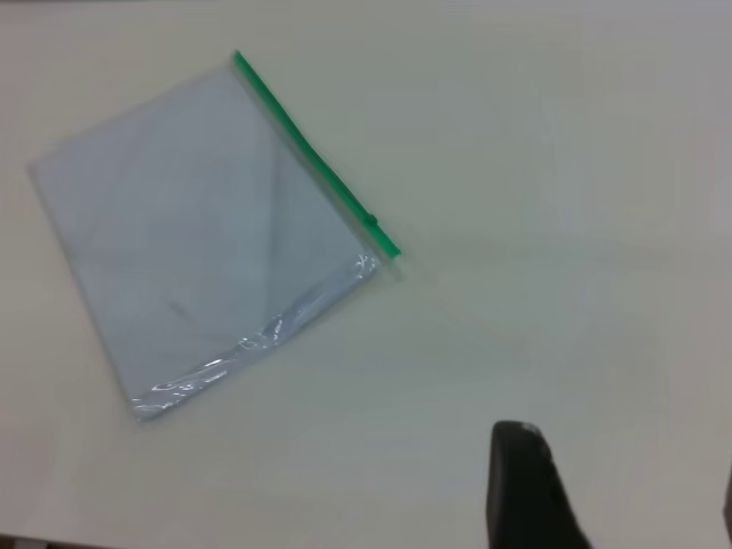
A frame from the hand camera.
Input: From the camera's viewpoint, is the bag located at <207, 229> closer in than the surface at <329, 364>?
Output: no
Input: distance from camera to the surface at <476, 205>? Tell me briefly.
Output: It's about 22.9 in away.
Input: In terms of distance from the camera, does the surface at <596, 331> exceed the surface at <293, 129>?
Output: no
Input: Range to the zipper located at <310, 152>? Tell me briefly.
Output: Around 24.8 in.
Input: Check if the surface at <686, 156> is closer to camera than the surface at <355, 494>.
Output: no
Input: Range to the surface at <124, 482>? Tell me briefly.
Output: Close to 19.9 in.
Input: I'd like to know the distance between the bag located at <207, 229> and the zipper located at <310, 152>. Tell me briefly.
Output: approx 4.5 in
